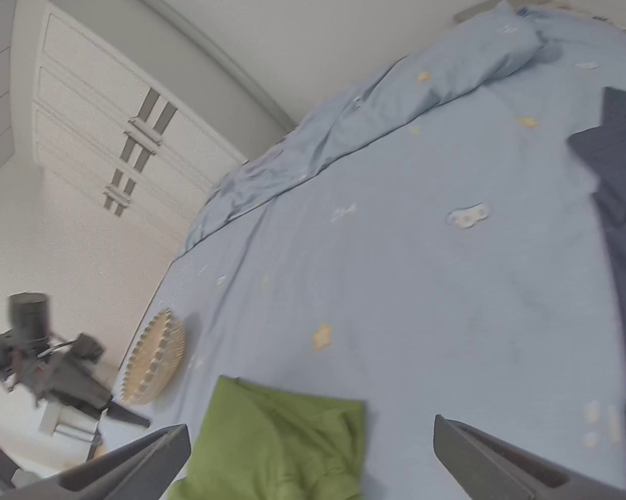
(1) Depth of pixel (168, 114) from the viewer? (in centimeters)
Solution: approximately 125.5 centimeters
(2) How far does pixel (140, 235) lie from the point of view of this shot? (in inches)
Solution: approximately 90.3 inches
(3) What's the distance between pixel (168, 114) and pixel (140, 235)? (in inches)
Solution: approximately 58.5 inches
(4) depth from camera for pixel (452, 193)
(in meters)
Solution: approximately 0.332 meters
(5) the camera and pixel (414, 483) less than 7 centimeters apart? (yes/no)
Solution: no
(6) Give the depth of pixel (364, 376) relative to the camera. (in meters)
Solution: approximately 0.249 meters
